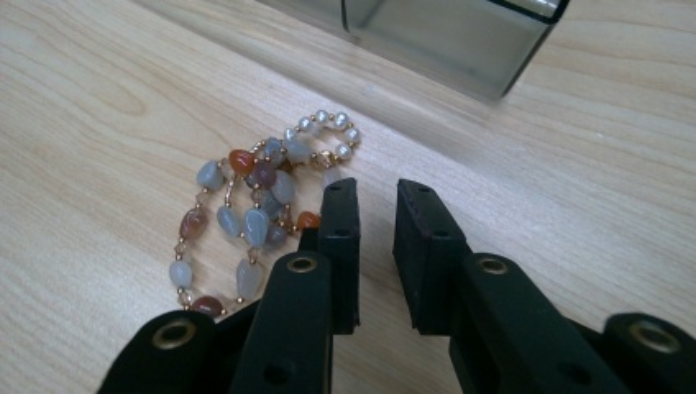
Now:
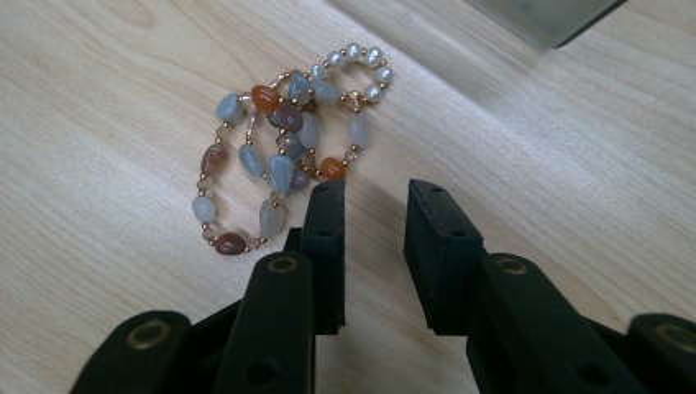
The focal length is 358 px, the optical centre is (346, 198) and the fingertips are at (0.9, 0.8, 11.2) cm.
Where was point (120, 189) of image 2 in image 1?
[98, 262]
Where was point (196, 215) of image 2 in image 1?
[172, 280]
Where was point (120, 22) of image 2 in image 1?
[116, 113]
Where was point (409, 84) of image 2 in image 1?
[376, 142]
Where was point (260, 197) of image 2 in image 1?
[237, 258]
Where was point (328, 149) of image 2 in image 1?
[304, 206]
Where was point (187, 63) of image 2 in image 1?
[173, 141]
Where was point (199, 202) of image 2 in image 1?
[176, 266]
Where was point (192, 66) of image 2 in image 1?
[178, 143]
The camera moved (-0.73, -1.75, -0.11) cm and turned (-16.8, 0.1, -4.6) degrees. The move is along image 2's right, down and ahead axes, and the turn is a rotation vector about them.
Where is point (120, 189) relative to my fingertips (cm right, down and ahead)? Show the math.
Same point in image 1: (98, 262)
Lens distortion: small
With the camera's turn undone = (98, 262) rotated by (16.8, -0.1, 4.6) degrees = (97, 136)
Shift in y = 136 - 189 = -53 px
Pixels from centre = 136 - 198 = -62 px
Depth = (focal length * move down - pixels from centre * move ahead) / shift = (358 * (-1.75) - (-62) * (-0.11)) / (-53) = (-626.5 - 6.82) / (-53) = -633.32 / (-53) = 11.9 cm
Right of the camera = (x - centre x) * depth / focal length = (120 - 346) * 11.9 / 358 = -7.5 cm
Down from the camera = (y - centre y) * depth / focal length = (189 - 198) * 11.9 / 358 = -0.3 cm
Offset = (right, down, depth) - fingertips = (-7.5, -0.3, 11.9) - (0.9, 0.8, 11.2) = (-8.4, -1.1, 0.7) cm
Between the fingers? no
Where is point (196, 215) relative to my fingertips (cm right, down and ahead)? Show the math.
Same point in image 1: (172, 280)
Lens distortion: small
With the camera's turn undone = (172, 280) rotated by (16.8, -0.1, 4.6) degrees = (173, 160)
Shift in y = 160 - 215 = -55 px
Pixels from centre = 160 - 198 = -38 px
Depth = (focal length * move down - pixels from centre * move ahead) / shift = (358 * (-1.75) - (-38) * (-0.11)) / (-55) = (-626.5 - 4.18) / (-55) = -630.68 / (-55) = 11.5 cm
Right of the camera = (x - centre x) * depth / focal length = (196 - 346) * 11.5 / 358 = -4.8 cm
Down from the camera = (y - centre y) * depth / focal length = (215 - 198) * 11.5 / 358 = 0.5 cm
Offset = (right, down, depth) - fingertips = (-4.8, 0.5, 11.5) - (0.9, 0.8, 11.2) = (-5.7, -0.3, 0.3) cm
Between the fingers? no
